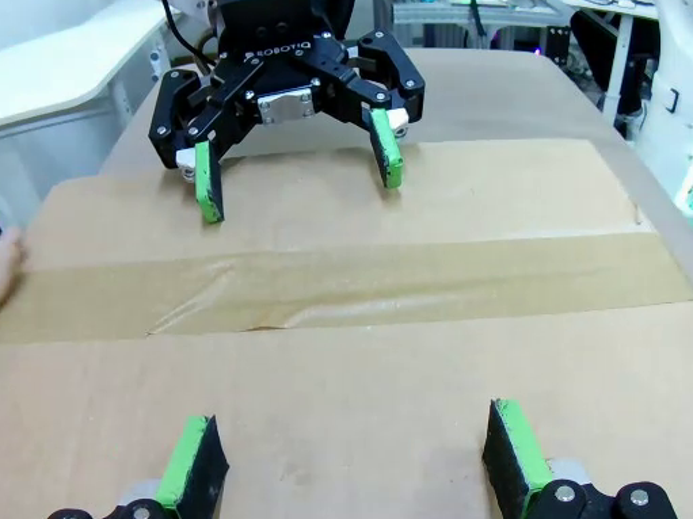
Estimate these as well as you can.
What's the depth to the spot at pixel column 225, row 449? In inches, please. Approximately 5.6 inches.
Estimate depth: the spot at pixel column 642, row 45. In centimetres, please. Approximately 158.1 centimetres.
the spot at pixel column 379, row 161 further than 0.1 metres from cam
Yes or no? Yes.
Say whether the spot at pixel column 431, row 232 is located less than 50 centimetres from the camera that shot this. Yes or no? Yes.
